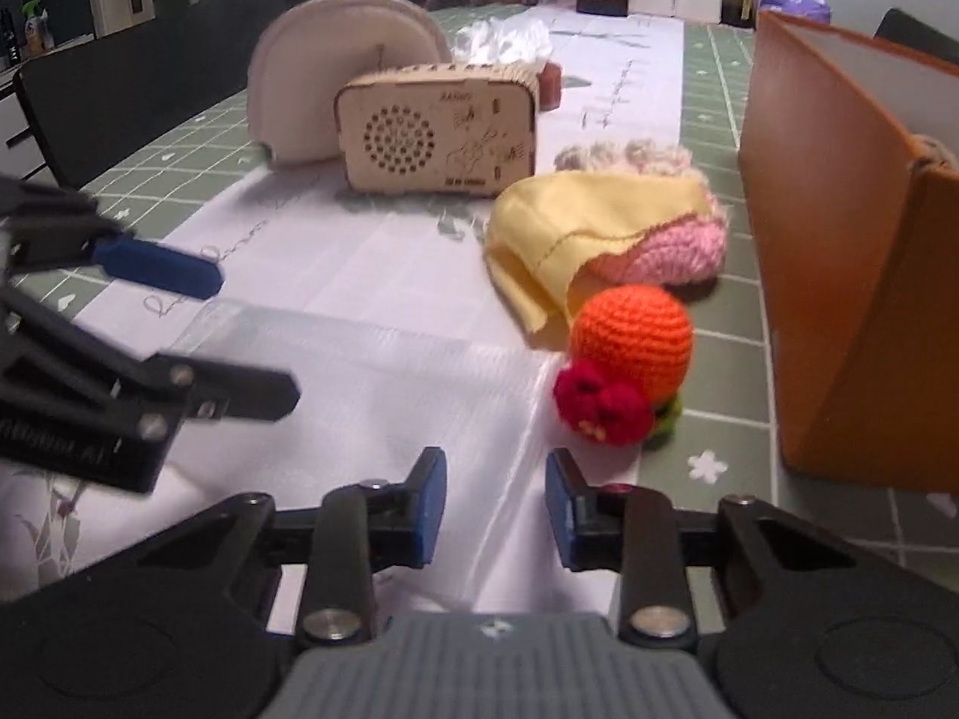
Would you be wrong to say the orange crochet ball is in neither the centre nor the right of the picture?
Yes
Which side edge of the image is the orange crochet ball close to, right or left?
Right
If a hook dragged the orange box seen at column 937, row 305 horizontally until it lined up with the picture's centre, would it move right or left?
Left
